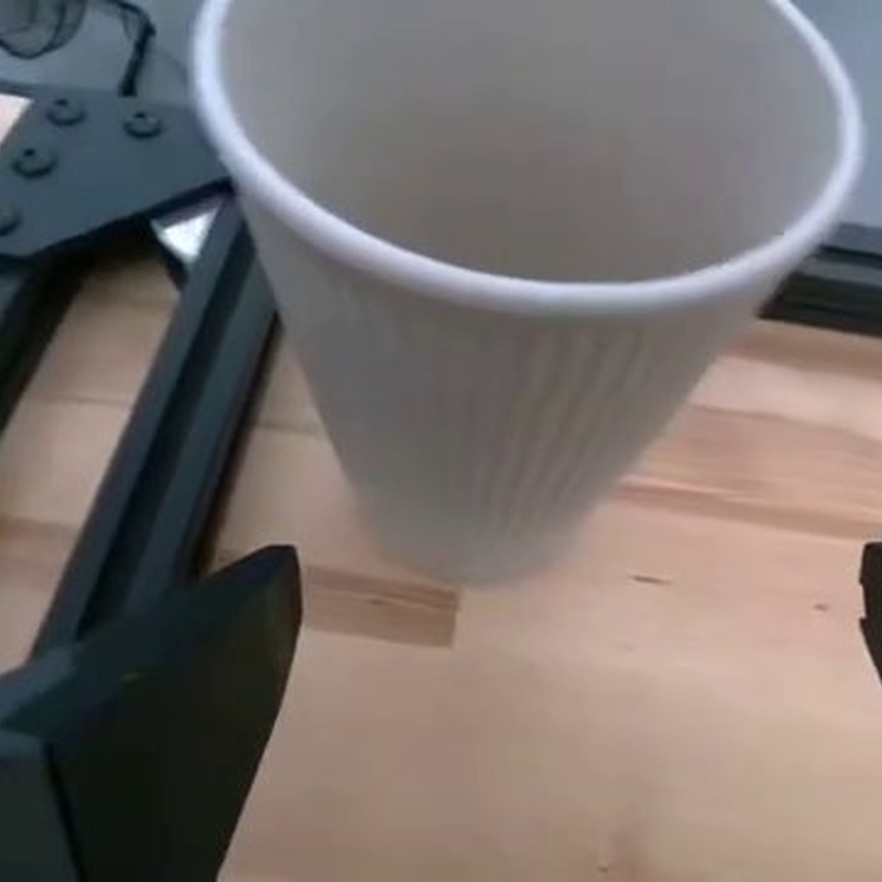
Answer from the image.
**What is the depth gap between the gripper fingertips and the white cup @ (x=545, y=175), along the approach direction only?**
roughly 2.1 in

